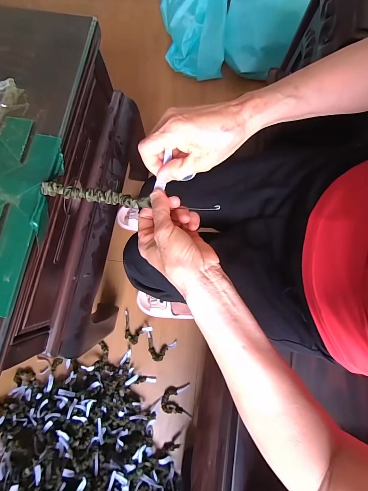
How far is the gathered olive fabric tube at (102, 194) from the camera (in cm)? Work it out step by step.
Edge pixels: (40, 187), (151, 203)
Real size ~ 14.4 cm
Size in the image = sqrt((151 - 40)**2 + (203 - 187)**2) = 112 px
Focal length ~ 250 px
Distance from the camera = focal length * real size / size in the image = 250 * 14.4 / 112 = 32.1 cm
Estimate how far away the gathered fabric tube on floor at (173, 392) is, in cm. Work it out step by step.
Edge pixels: (188, 382), (188, 416)
Real size ~ 11.2 cm
Size in the image = 416 - 382 = 34 px
Distance from the camera = focal length * real size / size in the image = 250 * 11.2 / 34 = 82.4 cm
